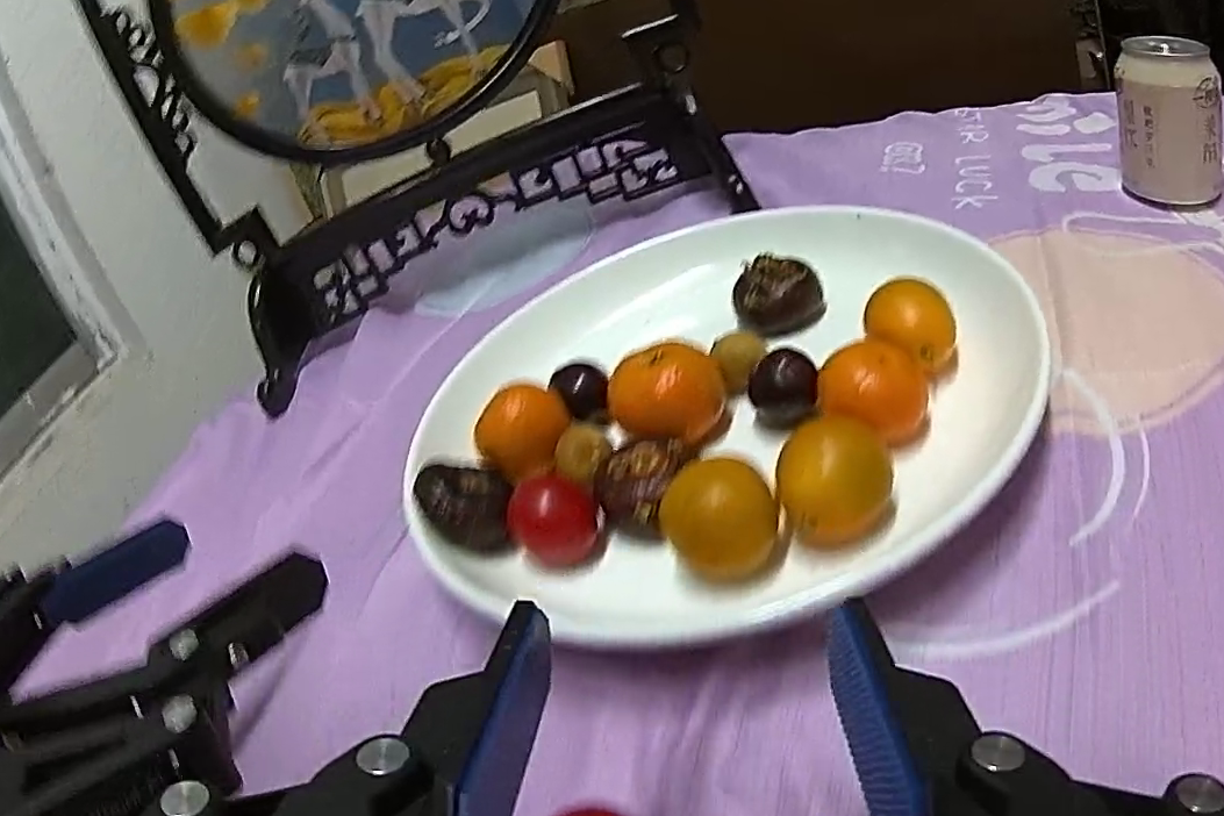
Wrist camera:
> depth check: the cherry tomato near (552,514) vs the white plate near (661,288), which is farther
the white plate
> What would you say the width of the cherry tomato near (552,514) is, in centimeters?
~3.3cm
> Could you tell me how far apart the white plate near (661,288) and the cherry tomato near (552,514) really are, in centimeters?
~17.2cm
